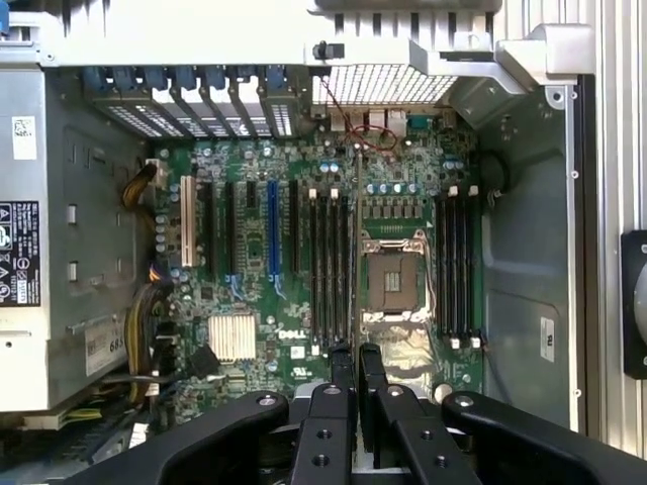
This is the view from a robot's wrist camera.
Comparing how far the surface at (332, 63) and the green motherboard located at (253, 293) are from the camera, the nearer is the surface at (332, 63).
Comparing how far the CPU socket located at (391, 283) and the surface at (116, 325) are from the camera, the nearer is the surface at (116, 325).
